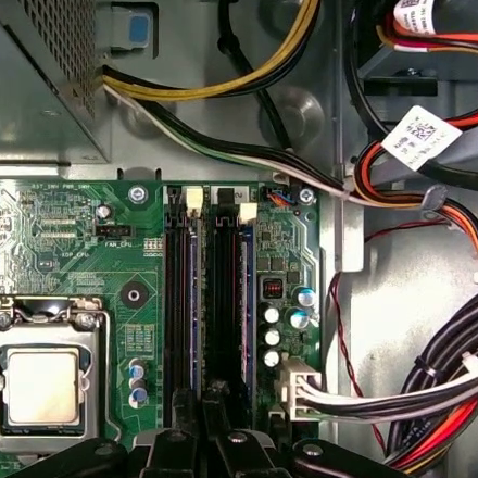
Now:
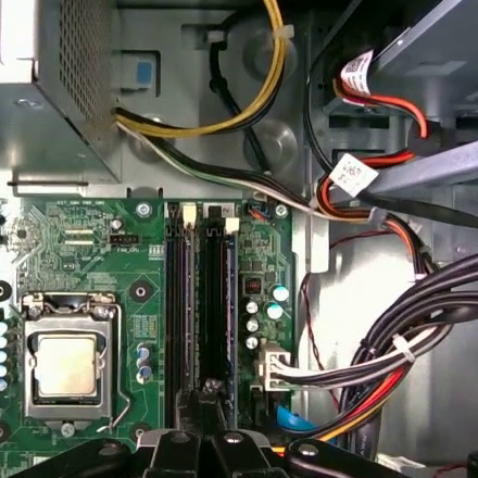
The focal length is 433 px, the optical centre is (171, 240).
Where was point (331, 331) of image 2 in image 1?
[368, 346]
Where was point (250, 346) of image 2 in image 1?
[269, 362]
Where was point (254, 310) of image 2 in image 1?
[275, 318]
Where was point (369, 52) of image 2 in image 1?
out of view
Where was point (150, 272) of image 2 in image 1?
[145, 271]
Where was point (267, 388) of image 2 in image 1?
[293, 417]
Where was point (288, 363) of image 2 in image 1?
[318, 386]
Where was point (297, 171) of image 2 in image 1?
[324, 148]
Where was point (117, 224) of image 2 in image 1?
[105, 211]
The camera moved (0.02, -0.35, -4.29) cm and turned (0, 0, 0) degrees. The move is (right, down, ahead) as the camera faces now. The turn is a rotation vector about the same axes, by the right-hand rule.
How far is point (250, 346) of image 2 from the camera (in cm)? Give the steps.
In image 1: (269, 362)
Lens distortion: small
With the camera's turn undone = (269, 362) rotated by (0, 0, 0) degrees = (269, 362)
Shift in x = 269 - 250 = 19 px
Pixels from centre = 269 - 171 = 98 px
Depth = (focal length * move right - pixels from centre * move ahead) / shift = (433 * 0.02 - 98 * (-4.29)) / 19 = (8.66 - (-420.42)) / 19 = 429.08 / 19 = 22.6 cm
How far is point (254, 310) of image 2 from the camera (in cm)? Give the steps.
In image 1: (275, 318)
Lens distortion: small
With the camera's turn undone = (275, 318) rotated by (0, 0, 0) degrees = (275, 318)
Shift in x = 275 - 254 = 21 px
Pixels from centre = 275 - 171 = 104 px
Depth = (focal length * move right - pixels from centre * move ahead) / shift = (433 * 0.02 - 104 * (-4.29)) / 21 = (8.66 - (-446.16)) / 21 = 454.82 / 21 = 21.7 cm
